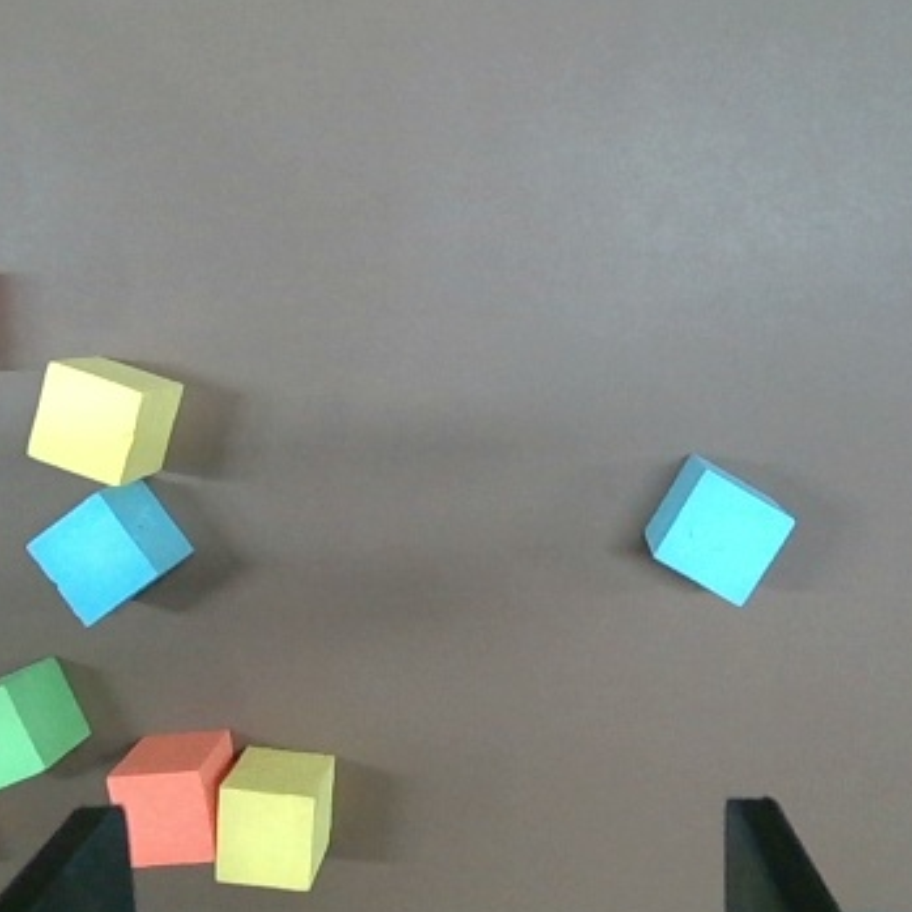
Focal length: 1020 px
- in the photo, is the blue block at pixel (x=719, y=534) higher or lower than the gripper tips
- Higher
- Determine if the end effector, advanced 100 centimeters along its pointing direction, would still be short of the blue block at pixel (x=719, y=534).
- No
